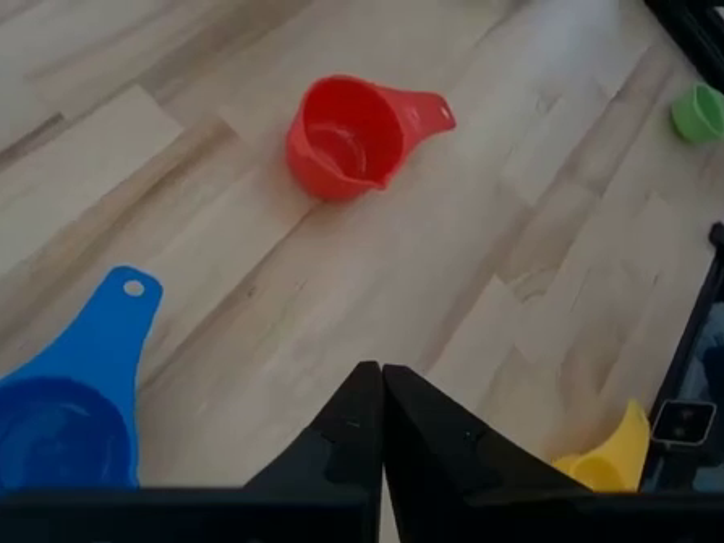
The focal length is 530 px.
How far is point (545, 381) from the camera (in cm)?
42.1
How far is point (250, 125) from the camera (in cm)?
35.7
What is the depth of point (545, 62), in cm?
50.4
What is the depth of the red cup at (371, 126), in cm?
36.1
